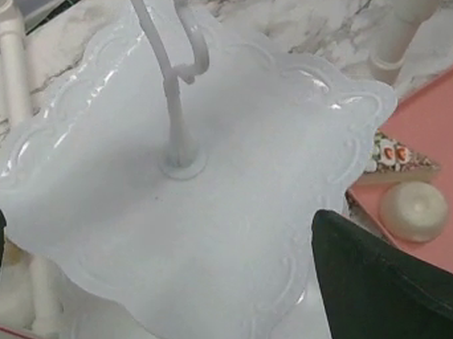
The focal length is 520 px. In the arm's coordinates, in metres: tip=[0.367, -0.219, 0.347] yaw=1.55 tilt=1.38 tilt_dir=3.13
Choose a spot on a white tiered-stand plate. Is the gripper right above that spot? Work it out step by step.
White tiered-stand plate: pixel (204, 256)
Where the gripper would land: (176, 283)
Error right in the image ~ 0.011 m
Error up in the image ~ 0.011 m
Image right, in the arm's axes = (cos(yaw), sin(yaw)) = (cos(1.55), sin(1.55)) = (0.021, 1.000)
Image up, in the arm's axes = (-sin(yaw), cos(yaw)) = (-1.000, 0.021)
Move = error right * image right + error up * image up = 0.011 * (0.021, 1.000) + 0.011 * (-1.000, 0.021) = (-0.011, 0.011) m
Target = tip + move = (0.367, -0.219) + (-0.011, 0.011) = (0.356, -0.208) m
Distance to move = sqrt((-0.011)**2 + 0.011**2) = 0.016 m
Lined up (within 0.02 m)? 0.016 < 0.02, so yes
